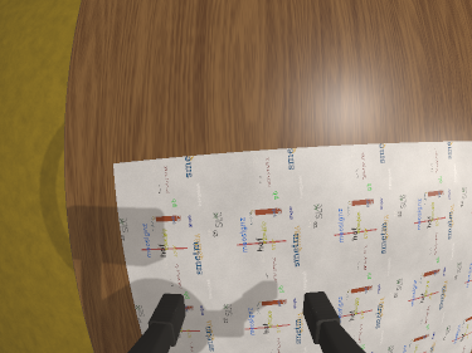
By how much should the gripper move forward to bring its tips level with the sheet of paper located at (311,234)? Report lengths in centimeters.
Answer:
Around 4 centimeters forward.
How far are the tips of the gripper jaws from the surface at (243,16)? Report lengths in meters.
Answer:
0.17 meters away.
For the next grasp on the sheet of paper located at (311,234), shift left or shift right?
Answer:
Right, I think.
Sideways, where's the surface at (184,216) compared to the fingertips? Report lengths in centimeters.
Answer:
I'd say 4 centimeters to the left.
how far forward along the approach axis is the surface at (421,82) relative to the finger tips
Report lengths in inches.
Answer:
It's 2 inches.
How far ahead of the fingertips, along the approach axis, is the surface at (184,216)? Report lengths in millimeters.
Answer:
That'd be 45 millimeters.
